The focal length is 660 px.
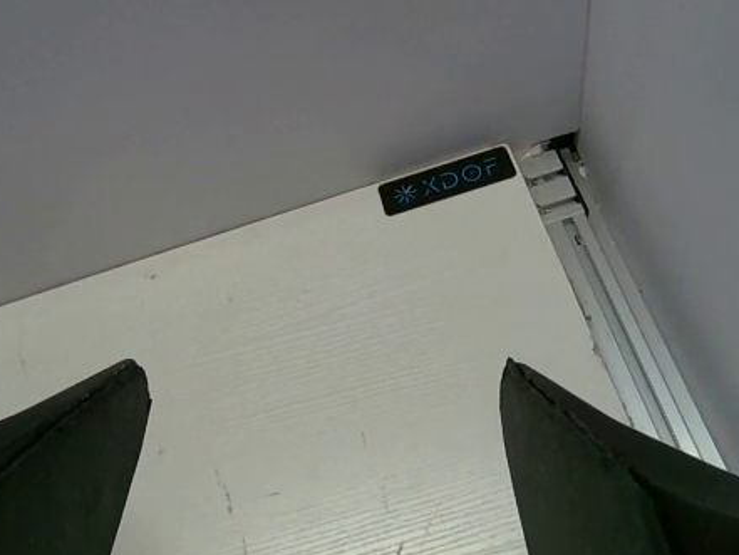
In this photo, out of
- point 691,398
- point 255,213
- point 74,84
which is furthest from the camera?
point 255,213

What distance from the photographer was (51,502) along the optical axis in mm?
99

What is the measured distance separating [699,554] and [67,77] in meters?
0.436

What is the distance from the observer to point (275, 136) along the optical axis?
0.490m

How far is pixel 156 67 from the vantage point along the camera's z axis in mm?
417

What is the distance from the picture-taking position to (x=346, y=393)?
18.73 inches

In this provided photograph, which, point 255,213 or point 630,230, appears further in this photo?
point 255,213

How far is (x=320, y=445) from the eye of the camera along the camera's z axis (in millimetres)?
461

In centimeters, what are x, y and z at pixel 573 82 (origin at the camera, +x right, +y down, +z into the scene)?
(15.6, -14.8, 51.2)

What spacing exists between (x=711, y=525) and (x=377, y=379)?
1.367 ft

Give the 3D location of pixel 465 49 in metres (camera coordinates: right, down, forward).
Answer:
(0.066, -0.157, 0.461)

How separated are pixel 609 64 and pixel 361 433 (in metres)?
0.305

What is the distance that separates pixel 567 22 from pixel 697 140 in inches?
5.76

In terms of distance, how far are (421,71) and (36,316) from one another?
0.390 meters

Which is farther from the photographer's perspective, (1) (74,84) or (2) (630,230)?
(2) (630,230)

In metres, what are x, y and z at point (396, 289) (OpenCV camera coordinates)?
(0.020, 0.009, 0.509)

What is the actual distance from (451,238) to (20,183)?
32.3cm

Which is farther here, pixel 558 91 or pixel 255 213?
pixel 255 213

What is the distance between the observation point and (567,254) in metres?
0.508

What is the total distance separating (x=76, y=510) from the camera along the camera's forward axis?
0.108 meters

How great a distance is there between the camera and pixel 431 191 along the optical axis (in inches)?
21.45

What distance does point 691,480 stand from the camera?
8.2 centimetres

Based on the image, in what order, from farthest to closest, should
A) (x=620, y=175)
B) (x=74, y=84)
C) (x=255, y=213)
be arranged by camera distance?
(x=255, y=213)
(x=620, y=175)
(x=74, y=84)
